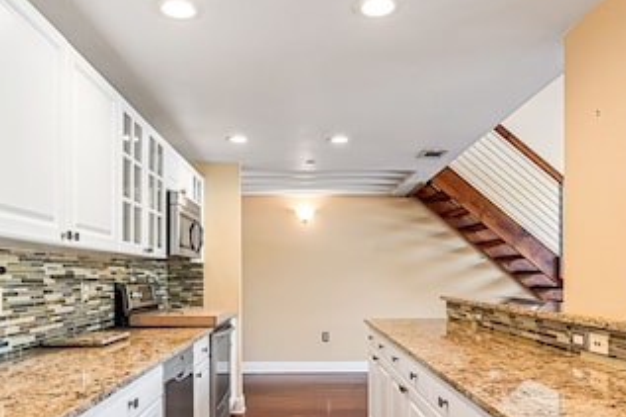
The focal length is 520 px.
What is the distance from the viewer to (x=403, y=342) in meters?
2.53

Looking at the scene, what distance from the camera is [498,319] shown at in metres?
2.80

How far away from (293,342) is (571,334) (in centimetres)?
475

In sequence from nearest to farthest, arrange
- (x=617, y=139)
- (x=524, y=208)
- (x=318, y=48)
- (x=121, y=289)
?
(x=617, y=139) → (x=318, y=48) → (x=121, y=289) → (x=524, y=208)

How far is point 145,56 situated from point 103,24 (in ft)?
1.05

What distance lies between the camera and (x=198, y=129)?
385 cm

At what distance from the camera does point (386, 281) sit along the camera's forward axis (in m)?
6.62

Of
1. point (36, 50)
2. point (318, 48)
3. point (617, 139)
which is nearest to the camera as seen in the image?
point (36, 50)

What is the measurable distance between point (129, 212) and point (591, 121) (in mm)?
2224

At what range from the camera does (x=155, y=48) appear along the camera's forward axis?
2.57 metres

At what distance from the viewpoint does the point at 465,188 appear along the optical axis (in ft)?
18.7

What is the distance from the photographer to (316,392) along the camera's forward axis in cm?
525

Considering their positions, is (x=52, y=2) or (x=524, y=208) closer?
(x=52, y=2)

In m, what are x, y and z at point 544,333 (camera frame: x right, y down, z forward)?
(1.03, 0.57, 2.28)

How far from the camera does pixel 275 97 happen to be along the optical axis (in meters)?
3.26

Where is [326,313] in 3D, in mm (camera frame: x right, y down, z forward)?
(169, 1374, 6548)

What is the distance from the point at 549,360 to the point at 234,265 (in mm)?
3150

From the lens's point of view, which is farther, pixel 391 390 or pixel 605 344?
pixel 391 390

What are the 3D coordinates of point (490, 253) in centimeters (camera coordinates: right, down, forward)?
(215, 59, 634)

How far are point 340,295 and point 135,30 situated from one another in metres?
4.75

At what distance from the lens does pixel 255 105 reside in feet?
11.1

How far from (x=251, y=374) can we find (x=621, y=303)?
4938 millimetres

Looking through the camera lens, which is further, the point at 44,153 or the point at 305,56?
the point at 305,56
